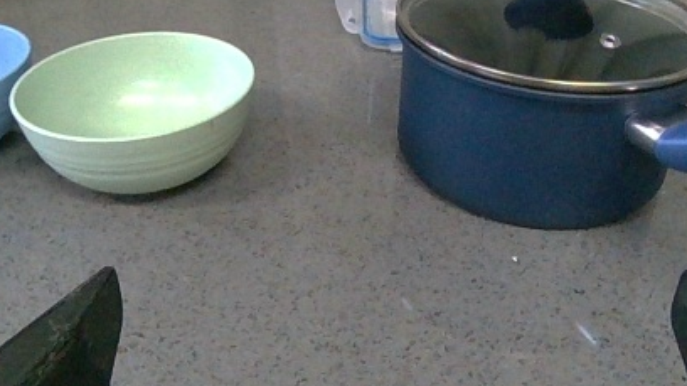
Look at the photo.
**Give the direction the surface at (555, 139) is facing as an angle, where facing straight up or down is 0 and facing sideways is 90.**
85 degrees

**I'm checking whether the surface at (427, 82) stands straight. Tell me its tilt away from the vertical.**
5 degrees

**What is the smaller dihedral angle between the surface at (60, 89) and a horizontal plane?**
63 degrees

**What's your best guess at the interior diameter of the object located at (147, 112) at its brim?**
5.1 in

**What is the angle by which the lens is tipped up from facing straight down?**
54 degrees

